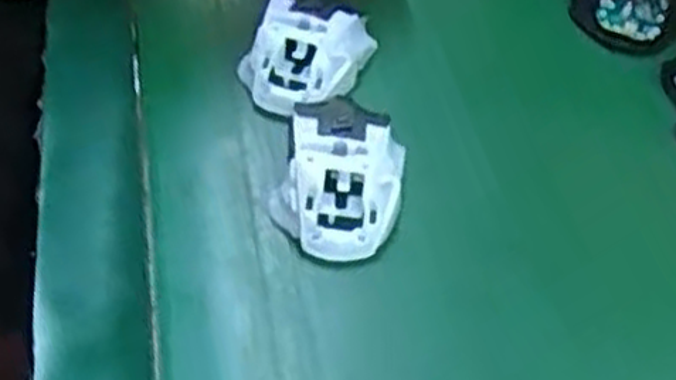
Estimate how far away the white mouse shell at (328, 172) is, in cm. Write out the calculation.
Opposite edges: (337, 99), (337, 266)
Physical size ~ 8.8 cm
Apparent size = 266 - 99 = 167 px
Focal length ~ 1050 px
Distance = focal length * physical size / apparent size = 1050 * 8.8 / 167 = 55.3 cm
